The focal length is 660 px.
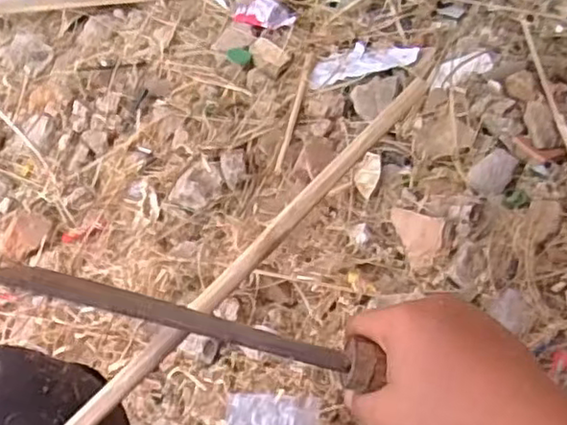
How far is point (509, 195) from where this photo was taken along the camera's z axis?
36.34 inches

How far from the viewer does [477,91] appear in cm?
102.6

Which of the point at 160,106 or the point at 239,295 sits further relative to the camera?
the point at 160,106

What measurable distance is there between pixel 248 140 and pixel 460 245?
1.199 ft

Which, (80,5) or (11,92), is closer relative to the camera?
(11,92)

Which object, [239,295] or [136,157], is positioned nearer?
[239,295]

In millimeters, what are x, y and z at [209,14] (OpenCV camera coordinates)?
(-139, -372, 1235)

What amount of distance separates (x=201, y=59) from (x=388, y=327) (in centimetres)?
86.5

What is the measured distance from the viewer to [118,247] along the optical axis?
93.1 centimetres

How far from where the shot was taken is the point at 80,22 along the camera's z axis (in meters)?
1.267

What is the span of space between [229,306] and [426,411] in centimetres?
50.0

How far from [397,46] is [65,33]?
62.8 centimetres

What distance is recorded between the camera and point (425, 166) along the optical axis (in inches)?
37.79

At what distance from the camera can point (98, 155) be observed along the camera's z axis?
1044mm

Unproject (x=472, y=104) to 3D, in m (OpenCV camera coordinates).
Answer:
(0.294, -0.169, 1.019)

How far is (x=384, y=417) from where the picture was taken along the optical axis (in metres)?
0.368

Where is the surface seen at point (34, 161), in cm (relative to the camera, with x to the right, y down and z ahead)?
(-40.1, -8.2, 105.7)

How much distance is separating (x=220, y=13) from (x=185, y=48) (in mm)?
118

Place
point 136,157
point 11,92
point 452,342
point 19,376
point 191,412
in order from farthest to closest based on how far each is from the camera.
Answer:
point 11,92 > point 136,157 > point 191,412 > point 19,376 > point 452,342

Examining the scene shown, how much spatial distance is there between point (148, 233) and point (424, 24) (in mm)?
624

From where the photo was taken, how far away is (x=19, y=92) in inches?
44.92

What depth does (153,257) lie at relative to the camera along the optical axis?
907 millimetres

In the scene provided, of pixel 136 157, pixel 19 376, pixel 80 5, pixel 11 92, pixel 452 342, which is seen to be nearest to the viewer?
pixel 452 342
